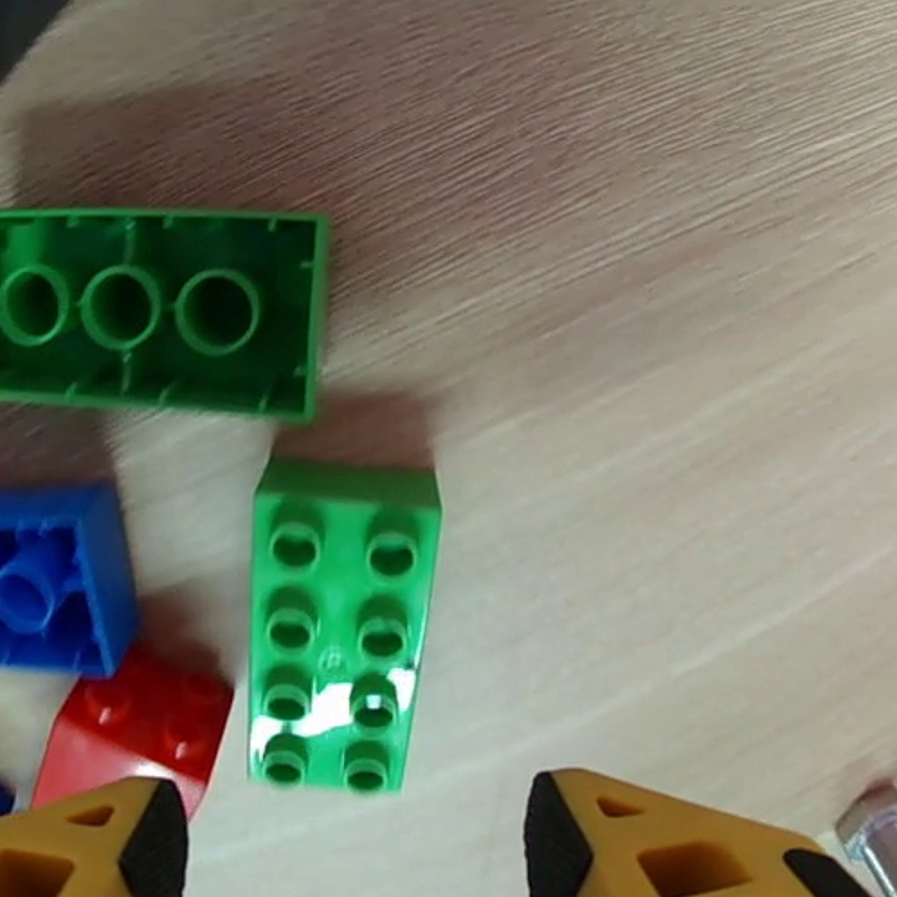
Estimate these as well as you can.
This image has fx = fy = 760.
On the horizontal interval spanning the centers of the bolt located at (x=872, y=833) and the green brick located at (x=78, y=307), which end, left or right, is the bolt located at (x=872, y=833) at? Answer: right
If the robot visits the bolt located at (x=872, y=833) first and then the green brick located at (x=78, y=307), which way does it travel between them, right or left? Answer: left
